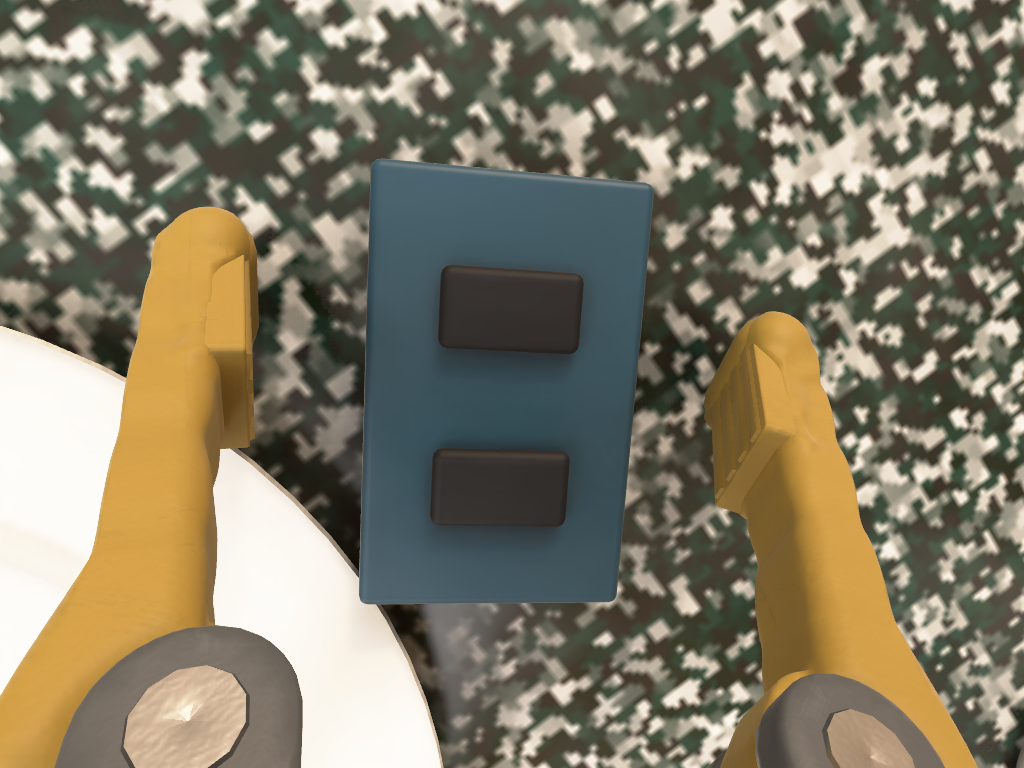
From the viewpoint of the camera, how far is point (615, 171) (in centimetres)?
14.7

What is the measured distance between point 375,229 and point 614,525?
0.078 m

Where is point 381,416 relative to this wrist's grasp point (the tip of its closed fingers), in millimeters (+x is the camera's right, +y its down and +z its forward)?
(-24, 21, -13)

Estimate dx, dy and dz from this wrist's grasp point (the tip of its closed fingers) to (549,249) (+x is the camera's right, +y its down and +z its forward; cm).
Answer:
(0.9, -1.2, -1.3)

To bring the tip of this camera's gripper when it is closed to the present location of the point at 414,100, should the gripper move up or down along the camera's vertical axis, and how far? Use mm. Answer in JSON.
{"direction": "up", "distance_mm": 49}

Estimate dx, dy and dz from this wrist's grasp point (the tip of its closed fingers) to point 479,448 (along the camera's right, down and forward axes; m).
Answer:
(-0.005, 0.027, -0.009)

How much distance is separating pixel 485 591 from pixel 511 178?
0.085 meters

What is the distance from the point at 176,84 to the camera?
0.433 ft

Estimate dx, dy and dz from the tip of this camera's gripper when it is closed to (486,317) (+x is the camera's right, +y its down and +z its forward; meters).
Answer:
(-0.003, 0.001, -0.017)

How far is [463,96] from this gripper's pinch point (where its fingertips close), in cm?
5.2

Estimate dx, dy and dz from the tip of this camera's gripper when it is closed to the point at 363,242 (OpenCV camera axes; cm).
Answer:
(-3.2, -1.8, 0.7)

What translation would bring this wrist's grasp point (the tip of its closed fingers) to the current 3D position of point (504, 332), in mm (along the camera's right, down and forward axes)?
(0, 4, -16)

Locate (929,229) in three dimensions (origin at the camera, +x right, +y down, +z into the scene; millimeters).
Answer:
(108, -40, 160)

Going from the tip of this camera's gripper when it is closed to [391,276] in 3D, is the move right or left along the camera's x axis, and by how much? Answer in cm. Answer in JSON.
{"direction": "left", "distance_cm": 2.1}

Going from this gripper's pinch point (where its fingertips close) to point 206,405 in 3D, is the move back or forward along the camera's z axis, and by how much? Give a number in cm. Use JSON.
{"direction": "back", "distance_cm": 5.0}

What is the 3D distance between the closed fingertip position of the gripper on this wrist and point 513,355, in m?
0.014

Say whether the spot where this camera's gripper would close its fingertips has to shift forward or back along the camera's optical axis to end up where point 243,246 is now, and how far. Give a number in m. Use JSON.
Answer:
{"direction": "back", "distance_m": 0.023}

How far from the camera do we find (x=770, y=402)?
4.41 inches

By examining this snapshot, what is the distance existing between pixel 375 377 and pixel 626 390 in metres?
0.051

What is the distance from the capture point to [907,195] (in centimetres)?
15.8
